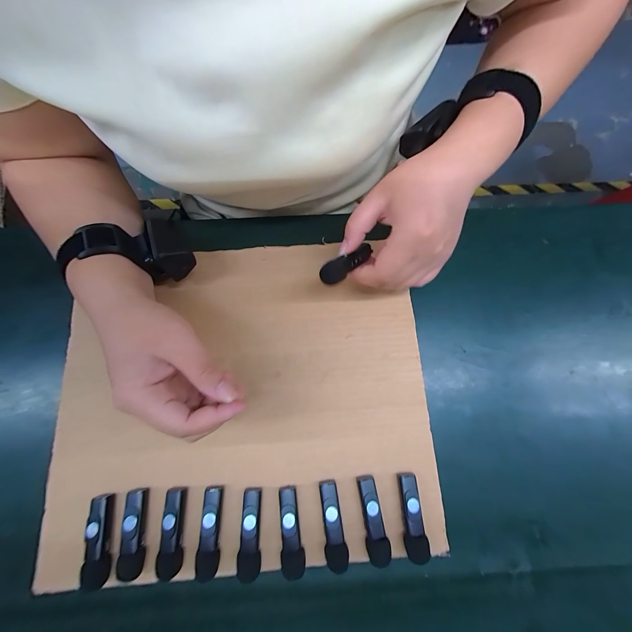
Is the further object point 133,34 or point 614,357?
point 614,357

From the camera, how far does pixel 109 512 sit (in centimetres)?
23.2

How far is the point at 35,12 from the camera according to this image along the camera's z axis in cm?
13.5

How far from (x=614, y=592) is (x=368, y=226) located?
375 mm

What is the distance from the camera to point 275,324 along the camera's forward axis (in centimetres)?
28.0

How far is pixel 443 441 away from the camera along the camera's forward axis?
25.8 cm

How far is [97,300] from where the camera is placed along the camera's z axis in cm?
20.4

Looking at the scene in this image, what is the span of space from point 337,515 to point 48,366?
31.3 centimetres

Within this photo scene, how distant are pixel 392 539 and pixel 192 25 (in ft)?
1.239

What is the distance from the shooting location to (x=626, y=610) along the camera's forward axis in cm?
22.9

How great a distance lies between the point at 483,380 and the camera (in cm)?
27.5

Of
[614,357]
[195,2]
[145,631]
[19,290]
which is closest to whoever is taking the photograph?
[195,2]

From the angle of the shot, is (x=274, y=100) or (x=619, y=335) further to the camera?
(x=619, y=335)

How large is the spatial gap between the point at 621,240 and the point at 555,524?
1.021 feet

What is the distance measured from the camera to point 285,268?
0.960 feet

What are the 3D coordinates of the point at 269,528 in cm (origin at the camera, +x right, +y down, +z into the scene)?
(-3.9, 18.2, 23.3)

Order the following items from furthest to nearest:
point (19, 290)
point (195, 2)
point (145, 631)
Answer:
point (19, 290) → point (145, 631) → point (195, 2)

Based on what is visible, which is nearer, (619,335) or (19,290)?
(619,335)

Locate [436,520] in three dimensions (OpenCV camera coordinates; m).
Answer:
(0.107, 0.181, 0.241)

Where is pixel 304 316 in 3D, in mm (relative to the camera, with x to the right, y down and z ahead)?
(-12, 0, 283)

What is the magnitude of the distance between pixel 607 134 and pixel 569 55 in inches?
62.31

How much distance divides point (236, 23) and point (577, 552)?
1.523ft

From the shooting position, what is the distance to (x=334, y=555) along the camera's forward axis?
22.3 centimetres
